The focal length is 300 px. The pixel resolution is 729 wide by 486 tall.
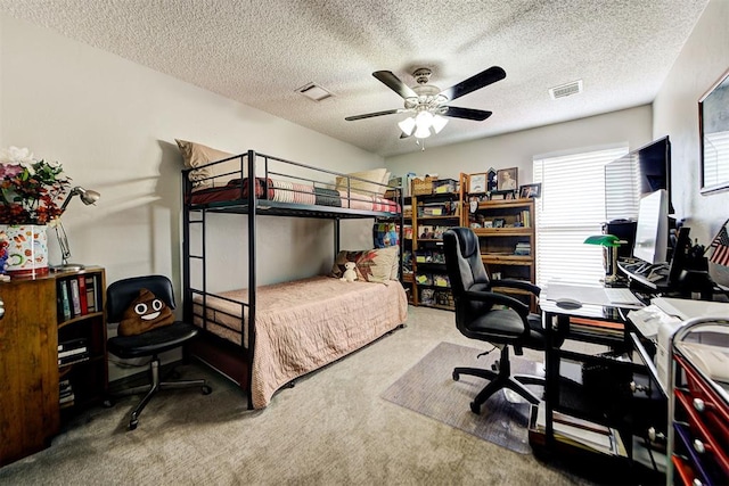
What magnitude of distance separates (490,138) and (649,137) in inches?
66.4

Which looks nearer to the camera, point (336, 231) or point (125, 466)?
point (125, 466)

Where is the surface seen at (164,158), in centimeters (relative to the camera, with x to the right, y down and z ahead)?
(-170, -72, 253)

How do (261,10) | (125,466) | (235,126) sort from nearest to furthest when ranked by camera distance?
(125,466), (261,10), (235,126)

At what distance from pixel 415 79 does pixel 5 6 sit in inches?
106

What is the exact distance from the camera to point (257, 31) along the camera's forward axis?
1992 mm

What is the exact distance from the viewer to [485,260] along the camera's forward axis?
402cm

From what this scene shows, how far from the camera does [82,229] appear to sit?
82.9 inches

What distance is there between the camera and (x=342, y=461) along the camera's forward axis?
1506 millimetres

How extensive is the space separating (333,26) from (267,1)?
422 millimetres

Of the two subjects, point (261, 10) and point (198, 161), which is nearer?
point (261, 10)

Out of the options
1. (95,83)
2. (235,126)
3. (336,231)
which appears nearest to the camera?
(95,83)

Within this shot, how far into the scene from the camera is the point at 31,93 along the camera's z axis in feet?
6.25

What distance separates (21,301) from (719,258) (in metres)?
3.25

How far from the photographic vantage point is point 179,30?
198cm

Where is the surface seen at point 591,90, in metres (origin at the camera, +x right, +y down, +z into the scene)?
(2.19, -1.47, 2.86)

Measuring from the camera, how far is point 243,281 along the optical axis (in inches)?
124

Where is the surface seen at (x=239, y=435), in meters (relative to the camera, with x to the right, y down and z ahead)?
(-0.72, 1.10, 1.70)

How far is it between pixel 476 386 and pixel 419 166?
358 cm

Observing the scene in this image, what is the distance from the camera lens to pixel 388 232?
4090 millimetres

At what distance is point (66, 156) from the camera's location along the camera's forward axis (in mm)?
2039

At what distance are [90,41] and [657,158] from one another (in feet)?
13.8

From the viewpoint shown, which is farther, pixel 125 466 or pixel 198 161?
pixel 198 161
